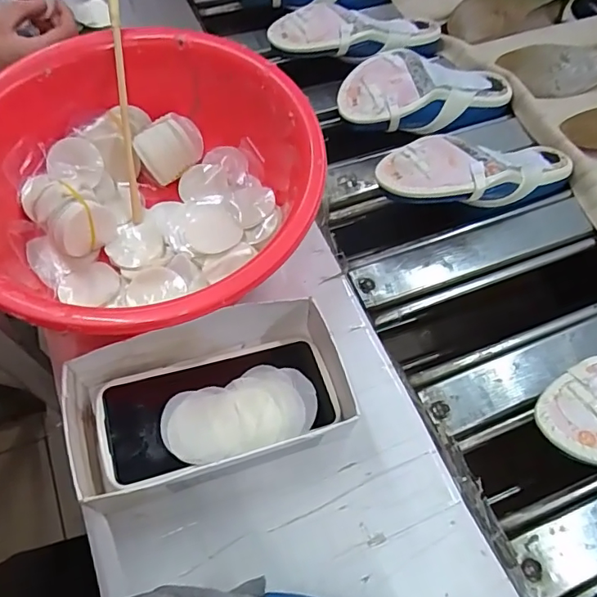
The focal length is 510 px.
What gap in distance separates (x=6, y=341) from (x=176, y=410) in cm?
20.2

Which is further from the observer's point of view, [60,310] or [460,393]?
[460,393]

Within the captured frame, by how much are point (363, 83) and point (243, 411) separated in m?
0.387

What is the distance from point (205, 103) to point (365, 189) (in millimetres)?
190

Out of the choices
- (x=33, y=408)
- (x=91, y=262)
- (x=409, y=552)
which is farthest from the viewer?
(x=33, y=408)

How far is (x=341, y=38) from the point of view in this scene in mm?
600

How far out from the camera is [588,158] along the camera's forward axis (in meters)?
0.567

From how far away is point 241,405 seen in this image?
36.6cm

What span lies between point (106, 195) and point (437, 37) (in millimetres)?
496

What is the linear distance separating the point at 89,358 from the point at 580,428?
36.6 centimetres

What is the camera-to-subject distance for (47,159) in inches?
17.86

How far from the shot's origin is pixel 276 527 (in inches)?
14.08

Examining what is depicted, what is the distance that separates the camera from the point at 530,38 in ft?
2.377

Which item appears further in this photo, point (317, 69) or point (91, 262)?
point (317, 69)

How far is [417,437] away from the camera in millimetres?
392

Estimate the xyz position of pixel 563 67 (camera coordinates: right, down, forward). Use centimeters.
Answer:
(34.6, -30.2, 66.5)

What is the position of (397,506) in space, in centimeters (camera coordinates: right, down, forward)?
(7.1, 15.0, 36.7)

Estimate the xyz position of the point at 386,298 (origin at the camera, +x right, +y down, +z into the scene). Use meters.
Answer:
(0.084, 0.000, 0.487)

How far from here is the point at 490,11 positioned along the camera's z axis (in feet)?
2.414

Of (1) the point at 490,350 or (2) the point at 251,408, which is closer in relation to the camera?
(2) the point at 251,408

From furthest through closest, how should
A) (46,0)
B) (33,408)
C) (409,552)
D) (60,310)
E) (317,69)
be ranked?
(33,408) > (317,69) > (46,0) > (409,552) > (60,310)

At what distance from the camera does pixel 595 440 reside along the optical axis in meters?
0.376

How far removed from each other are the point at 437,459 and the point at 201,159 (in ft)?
1.135
